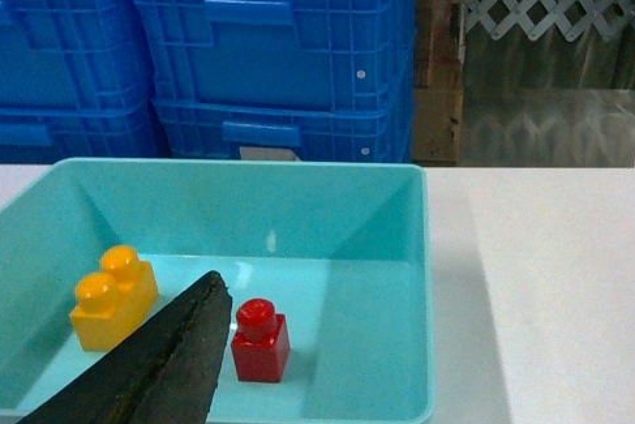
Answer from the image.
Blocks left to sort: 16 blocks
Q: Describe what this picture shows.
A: A teal bin holding a yellow block and a red block sits on a white surface, with a black gripper finger reaching in and blue crates behind.
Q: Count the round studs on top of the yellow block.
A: Two studs
Q: Is the blue box @ (363, 264) found on the right side of the jaws from the camera's view?
A: No.
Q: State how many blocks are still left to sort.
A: There are 16 blocks left to sort.
Q: How far away does the blue box @ (363, 264) sit from the point where this was shot in inches?
A: 18.9 in.
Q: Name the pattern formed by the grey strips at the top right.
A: A criss-cross diamond lattice
Q: I want to know the distance between the gripper fingertips and the red block @ (260, 342). Measure in inches.
A: 11.4 in.
